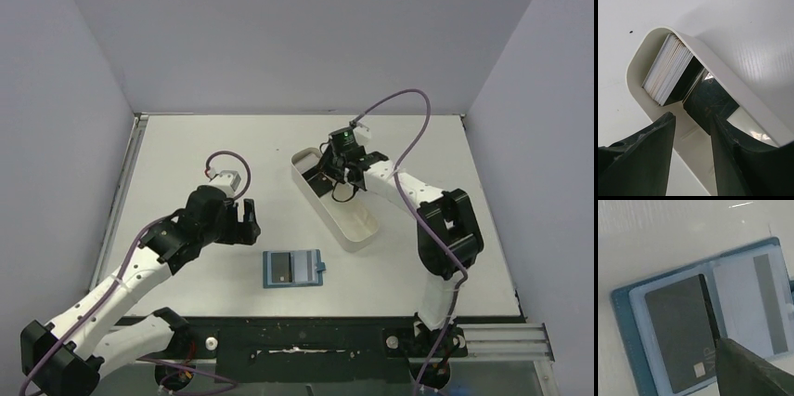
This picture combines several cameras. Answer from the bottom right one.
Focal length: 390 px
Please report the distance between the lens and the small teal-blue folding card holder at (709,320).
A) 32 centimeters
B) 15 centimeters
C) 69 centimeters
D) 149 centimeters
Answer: A)
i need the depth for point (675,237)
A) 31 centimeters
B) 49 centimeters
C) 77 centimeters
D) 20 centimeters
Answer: A)
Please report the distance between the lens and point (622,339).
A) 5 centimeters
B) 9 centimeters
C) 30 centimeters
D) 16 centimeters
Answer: C)
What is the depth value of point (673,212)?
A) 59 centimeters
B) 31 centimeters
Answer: B)
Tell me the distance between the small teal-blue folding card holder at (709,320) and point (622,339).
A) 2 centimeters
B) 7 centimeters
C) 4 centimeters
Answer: B)
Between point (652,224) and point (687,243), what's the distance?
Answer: 3 centimeters
